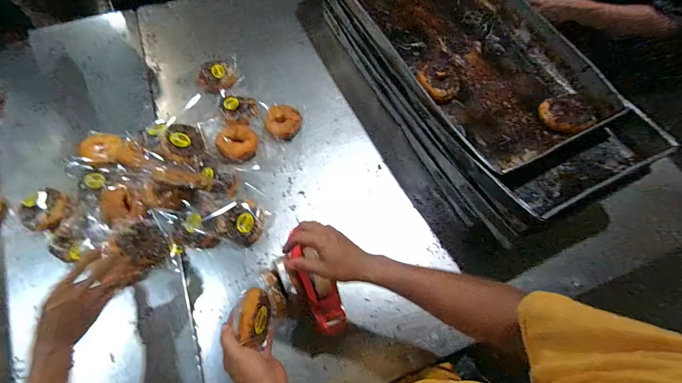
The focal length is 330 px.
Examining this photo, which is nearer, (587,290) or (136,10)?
(587,290)

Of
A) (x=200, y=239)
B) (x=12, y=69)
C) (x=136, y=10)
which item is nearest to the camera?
(x=200, y=239)

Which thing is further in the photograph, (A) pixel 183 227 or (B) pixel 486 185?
(A) pixel 183 227

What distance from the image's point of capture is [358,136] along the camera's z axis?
0.844 meters

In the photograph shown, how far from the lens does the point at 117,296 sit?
64.8 cm

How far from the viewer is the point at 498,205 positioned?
61.1 centimetres

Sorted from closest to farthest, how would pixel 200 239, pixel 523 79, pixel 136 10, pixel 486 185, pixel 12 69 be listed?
pixel 486 185 → pixel 200 239 → pixel 523 79 → pixel 12 69 → pixel 136 10

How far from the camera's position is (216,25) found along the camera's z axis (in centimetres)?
100.2

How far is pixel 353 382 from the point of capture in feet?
2.024

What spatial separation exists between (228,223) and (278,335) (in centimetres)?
24.8

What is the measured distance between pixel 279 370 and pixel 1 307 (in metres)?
0.604

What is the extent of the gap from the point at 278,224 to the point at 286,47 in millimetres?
558

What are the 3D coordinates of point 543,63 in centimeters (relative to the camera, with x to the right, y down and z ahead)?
(48.4, -30.7, 78.2)

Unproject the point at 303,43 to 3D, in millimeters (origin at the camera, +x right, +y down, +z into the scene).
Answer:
(-111, -445, 980)

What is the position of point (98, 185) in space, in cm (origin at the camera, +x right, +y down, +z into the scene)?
(-53.1, -1.3, 71.4)

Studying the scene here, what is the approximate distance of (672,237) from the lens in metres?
0.753

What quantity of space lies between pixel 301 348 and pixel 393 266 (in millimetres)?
279

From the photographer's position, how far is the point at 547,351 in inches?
13.02

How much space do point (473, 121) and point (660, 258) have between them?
423mm

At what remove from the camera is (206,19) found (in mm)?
1017

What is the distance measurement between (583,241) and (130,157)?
0.999m

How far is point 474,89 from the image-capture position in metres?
0.735

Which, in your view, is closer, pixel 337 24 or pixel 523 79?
pixel 523 79
